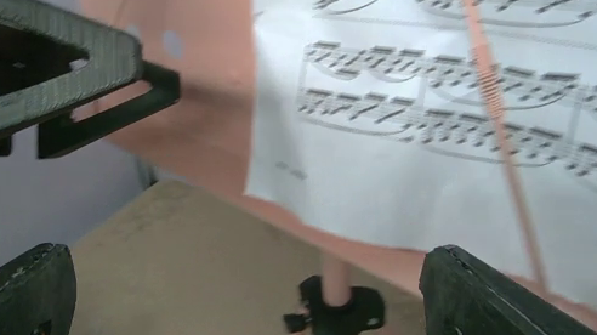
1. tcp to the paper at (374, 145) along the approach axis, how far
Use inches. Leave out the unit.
3.3
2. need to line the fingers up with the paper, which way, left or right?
right
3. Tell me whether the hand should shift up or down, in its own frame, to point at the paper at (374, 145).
down
